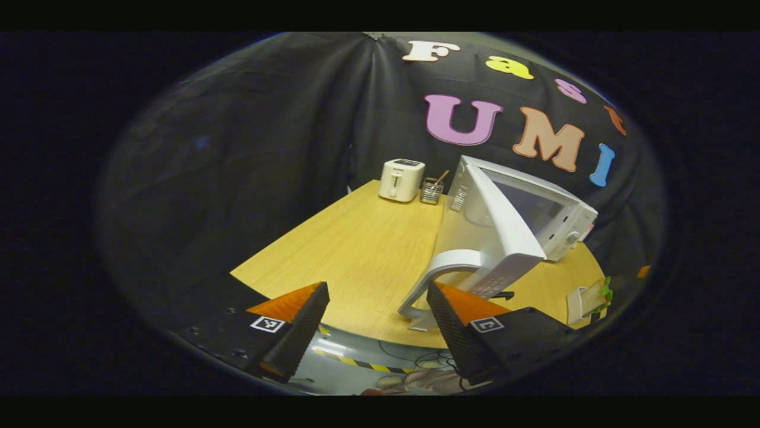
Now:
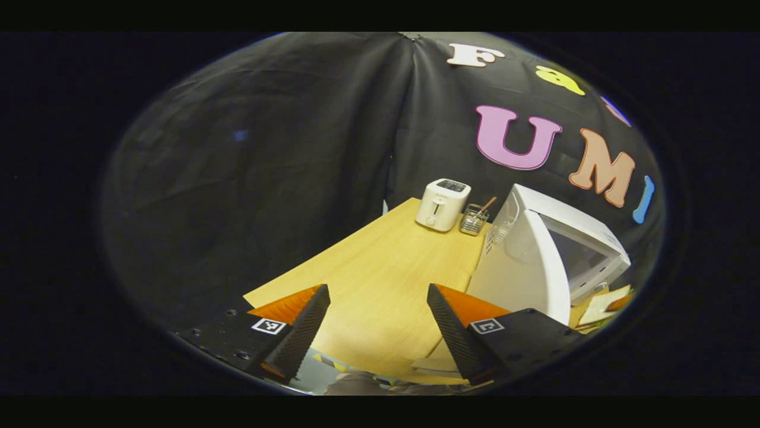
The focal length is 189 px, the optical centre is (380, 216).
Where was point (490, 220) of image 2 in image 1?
[446, 190]
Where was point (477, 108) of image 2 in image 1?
[426, 97]
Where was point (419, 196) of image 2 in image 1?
[379, 175]
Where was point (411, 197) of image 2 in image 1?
[372, 179]
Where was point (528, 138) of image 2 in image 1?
[471, 119]
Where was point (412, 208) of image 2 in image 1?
[373, 187]
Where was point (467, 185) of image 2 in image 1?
[421, 162]
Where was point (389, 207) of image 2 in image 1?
[352, 188]
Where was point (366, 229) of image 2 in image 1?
[335, 205]
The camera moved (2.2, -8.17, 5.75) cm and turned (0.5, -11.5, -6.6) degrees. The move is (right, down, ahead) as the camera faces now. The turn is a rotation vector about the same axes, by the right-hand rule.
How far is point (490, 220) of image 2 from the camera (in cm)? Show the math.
In image 1: (446, 190)
Lens distortion: too large to triangulate
Estimated depth ~ 64.6 cm
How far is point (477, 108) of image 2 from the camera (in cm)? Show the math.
In image 1: (426, 97)
Lens distortion: too large to triangulate
Estimated depth ~ 51.4 cm
